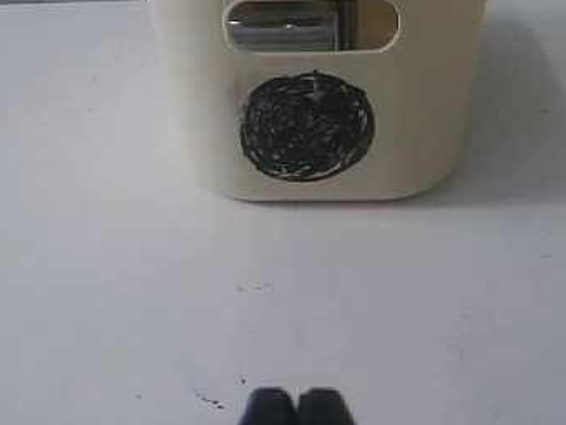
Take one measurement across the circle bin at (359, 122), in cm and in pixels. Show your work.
Real size ~ 15.7 cm
Edges: (156, 34), (480, 34)
Size in pixels = 480 - 156 = 324 px
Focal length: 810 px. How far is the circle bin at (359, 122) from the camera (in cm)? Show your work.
Depth = focal length * real size / size in pixels = 810 * 15.7 / 324 = 39.2 cm
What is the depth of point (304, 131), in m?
0.409
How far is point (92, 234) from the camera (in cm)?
42.8
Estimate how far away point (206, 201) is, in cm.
45.1
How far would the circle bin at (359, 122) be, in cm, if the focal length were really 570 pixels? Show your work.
Depth = focal length * real size / size in pixels = 570 * 15.7 / 324 = 27.6 cm
